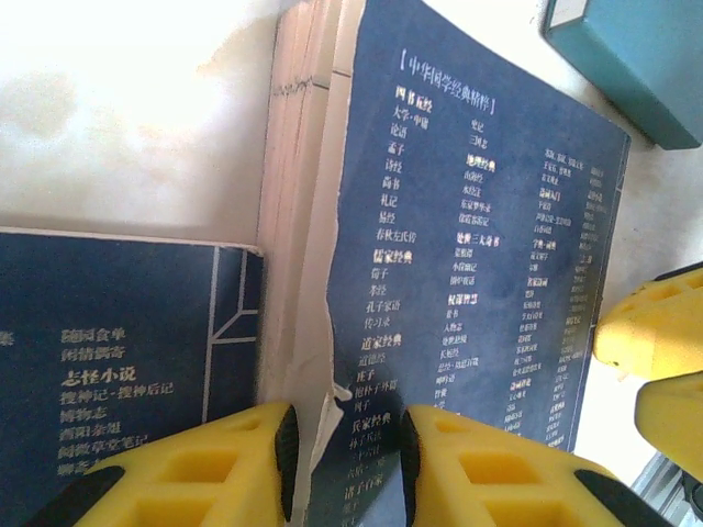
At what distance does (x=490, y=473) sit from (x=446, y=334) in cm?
3.6

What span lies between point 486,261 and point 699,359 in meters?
0.104

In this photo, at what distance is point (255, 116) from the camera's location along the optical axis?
8.9 cm

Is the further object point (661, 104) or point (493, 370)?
point (661, 104)

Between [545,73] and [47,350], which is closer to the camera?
[47,350]

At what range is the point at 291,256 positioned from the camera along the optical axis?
82 millimetres

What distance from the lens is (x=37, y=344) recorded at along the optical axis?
6.8 centimetres

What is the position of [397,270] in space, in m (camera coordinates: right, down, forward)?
(0.011, 0.001, 0.091)

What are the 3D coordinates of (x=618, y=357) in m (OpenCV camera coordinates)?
(0.101, 0.033, 0.158)

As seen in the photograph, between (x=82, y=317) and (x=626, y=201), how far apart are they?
18.9cm

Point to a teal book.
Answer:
[632,55]

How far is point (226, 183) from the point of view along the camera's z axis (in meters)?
0.088

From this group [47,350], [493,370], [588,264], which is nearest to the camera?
[47,350]

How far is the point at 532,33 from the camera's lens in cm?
12.9

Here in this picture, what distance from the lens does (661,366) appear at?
154 mm

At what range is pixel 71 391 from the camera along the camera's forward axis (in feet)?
0.236

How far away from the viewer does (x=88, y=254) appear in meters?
0.072

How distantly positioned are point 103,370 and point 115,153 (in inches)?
1.52
